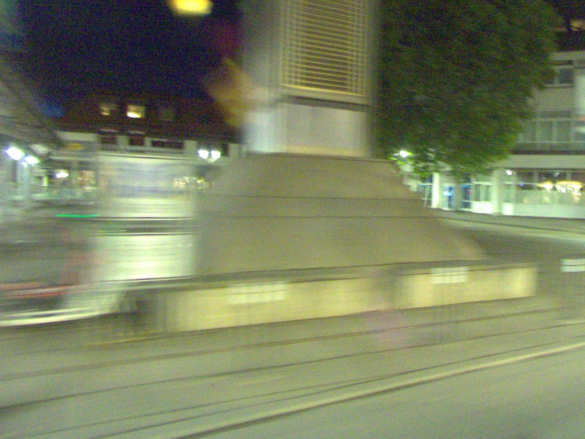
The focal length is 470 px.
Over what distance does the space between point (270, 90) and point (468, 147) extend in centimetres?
1688

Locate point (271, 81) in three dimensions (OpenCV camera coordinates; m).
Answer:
(-0.31, -2.02, 7.19)

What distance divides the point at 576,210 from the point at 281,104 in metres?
31.8

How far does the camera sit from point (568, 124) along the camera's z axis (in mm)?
30921

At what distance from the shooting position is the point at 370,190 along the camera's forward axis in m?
7.09

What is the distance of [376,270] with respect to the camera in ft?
20.8

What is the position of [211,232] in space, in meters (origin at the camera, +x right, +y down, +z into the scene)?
(-0.97, 0.14, 5.76)

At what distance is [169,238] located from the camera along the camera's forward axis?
4.78 meters

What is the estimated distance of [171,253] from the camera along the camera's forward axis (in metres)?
4.81

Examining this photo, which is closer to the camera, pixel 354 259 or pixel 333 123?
pixel 354 259

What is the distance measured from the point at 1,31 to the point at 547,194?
35.6 meters

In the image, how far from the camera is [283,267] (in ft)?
18.6

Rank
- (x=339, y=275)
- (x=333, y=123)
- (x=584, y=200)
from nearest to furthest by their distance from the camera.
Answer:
(x=339, y=275) < (x=333, y=123) < (x=584, y=200)

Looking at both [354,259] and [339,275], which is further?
[354,259]

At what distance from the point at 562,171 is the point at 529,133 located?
17.7 ft

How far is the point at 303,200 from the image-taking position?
6.55 m

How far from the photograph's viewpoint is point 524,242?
12.9 metres

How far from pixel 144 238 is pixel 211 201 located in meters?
2.47

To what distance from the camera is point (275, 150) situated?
6904 mm

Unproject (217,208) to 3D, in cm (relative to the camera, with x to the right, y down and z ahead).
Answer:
(-99, -14, 640)

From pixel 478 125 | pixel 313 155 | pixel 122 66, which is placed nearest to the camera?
pixel 122 66

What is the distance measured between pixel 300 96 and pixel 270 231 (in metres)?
2.41

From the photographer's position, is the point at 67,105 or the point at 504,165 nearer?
the point at 504,165
